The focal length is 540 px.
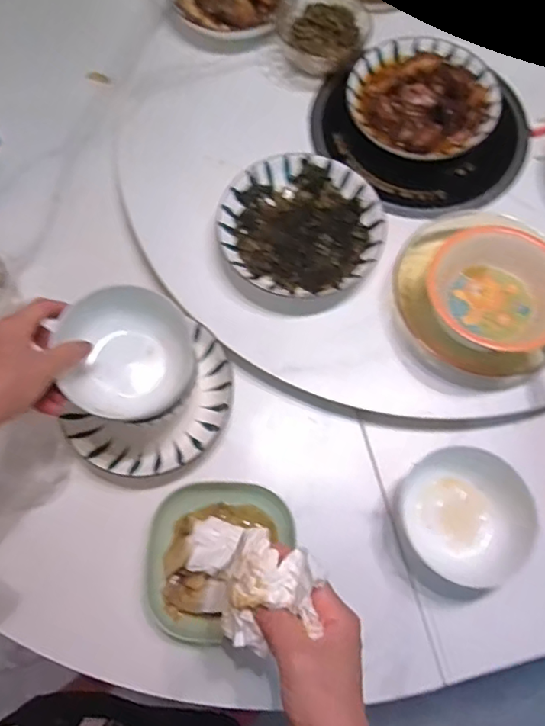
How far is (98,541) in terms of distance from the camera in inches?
22.26

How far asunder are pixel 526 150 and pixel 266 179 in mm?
329

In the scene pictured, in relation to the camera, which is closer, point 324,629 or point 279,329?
point 324,629

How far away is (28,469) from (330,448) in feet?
1.057

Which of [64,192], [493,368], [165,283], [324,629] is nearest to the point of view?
[324,629]

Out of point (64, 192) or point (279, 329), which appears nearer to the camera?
point (279, 329)

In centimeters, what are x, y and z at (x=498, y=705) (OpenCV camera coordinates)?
(54.8, 83.1, 130.4)

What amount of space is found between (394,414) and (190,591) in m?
0.271

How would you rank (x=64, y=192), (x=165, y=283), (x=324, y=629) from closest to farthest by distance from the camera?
(x=324, y=629) → (x=165, y=283) → (x=64, y=192)

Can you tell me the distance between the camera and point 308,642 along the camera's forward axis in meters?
0.356

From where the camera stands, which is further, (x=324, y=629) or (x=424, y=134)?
(x=424, y=134)

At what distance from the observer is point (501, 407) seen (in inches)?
22.09

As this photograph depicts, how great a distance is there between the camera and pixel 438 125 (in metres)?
0.620

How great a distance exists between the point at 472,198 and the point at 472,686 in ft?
3.983

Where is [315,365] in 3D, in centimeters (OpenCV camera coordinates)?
(4.7, 0.3, 58.7)

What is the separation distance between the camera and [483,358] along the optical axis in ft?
1.850

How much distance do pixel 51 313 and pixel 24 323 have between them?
0.087 feet

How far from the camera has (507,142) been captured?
2.192 feet

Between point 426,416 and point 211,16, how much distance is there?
0.586 meters

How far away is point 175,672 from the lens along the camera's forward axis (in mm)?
524

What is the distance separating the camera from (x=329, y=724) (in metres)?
0.329

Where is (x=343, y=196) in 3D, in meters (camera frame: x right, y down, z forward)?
(0.082, -0.192, 0.621)

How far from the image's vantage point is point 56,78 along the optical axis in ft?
2.467
